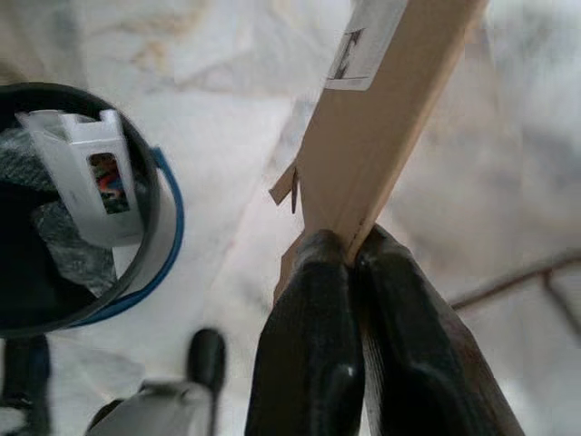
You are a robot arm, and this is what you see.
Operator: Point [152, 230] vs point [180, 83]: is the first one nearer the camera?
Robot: Yes
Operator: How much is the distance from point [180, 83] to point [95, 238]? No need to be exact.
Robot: Approx. 33 cm
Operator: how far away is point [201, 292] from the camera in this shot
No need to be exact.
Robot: Approx. 65 cm
